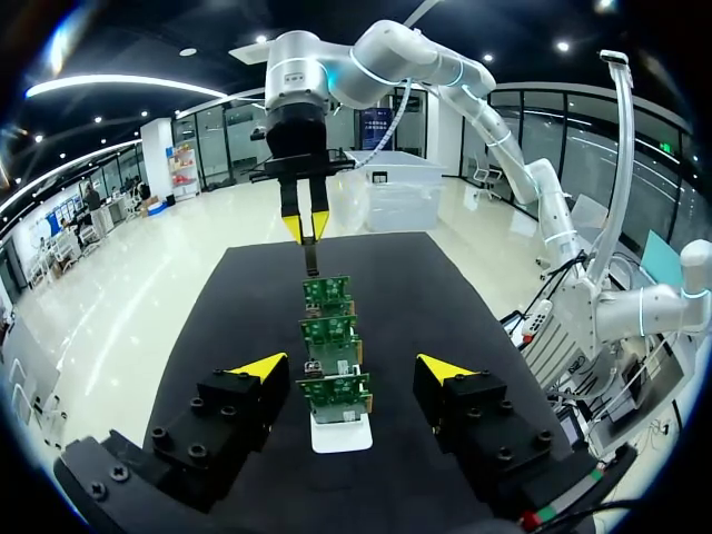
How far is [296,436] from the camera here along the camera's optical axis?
257 mm

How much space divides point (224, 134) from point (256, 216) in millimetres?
3240

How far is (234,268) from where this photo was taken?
2.009ft

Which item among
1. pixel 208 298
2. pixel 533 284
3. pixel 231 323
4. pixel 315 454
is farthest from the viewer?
pixel 533 284

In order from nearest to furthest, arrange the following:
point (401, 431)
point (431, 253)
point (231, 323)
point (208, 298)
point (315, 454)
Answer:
point (315, 454), point (401, 431), point (231, 323), point (208, 298), point (431, 253)

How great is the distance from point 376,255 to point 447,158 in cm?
528.5

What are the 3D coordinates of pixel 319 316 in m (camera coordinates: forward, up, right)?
(0.262, -0.052, -0.044)

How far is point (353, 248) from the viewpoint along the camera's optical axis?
0.705 m

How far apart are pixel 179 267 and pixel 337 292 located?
8.774 ft

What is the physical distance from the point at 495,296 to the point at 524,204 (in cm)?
124.1

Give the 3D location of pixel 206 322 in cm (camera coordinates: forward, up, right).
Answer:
(43.3, -11.4, -33.8)

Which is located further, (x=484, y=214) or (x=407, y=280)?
(x=484, y=214)

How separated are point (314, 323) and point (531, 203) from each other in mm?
799

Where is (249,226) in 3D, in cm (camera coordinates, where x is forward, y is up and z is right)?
(288.6, 59.9, -146.8)

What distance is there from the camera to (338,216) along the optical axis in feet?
9.927

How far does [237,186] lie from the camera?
503.2 cm

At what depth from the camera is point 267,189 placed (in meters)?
4.490

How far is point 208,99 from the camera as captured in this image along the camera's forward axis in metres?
3.605

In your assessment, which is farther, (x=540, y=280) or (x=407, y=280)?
(x=540, y=280)

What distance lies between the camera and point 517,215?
11.338ft

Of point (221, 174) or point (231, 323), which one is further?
point (221, 174)

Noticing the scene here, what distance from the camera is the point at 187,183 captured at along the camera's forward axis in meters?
4.426

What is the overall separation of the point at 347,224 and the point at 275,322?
7.968 ft
